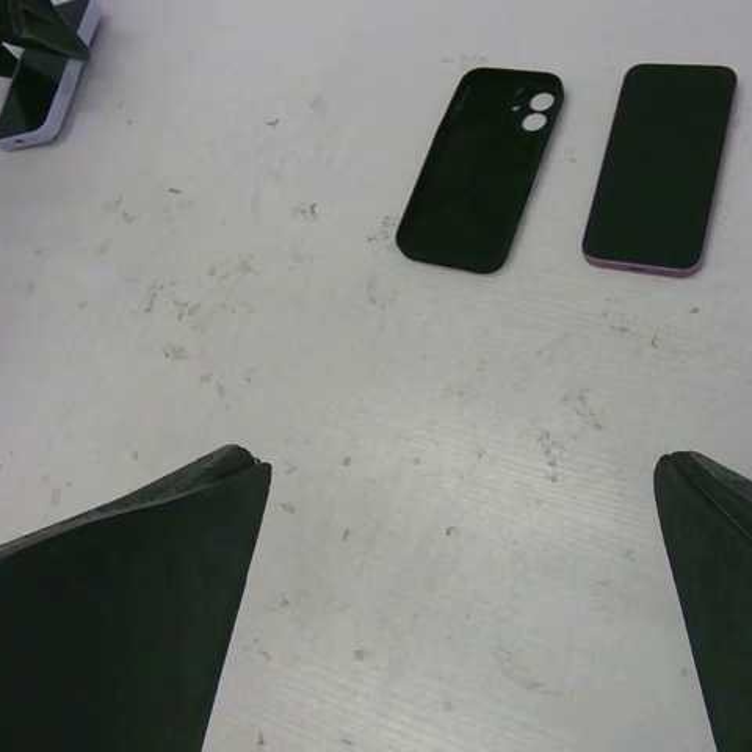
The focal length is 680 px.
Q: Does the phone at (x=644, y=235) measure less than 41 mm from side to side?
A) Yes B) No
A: B) No
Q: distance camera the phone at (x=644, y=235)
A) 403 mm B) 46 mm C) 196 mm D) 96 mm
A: A) 403 mm
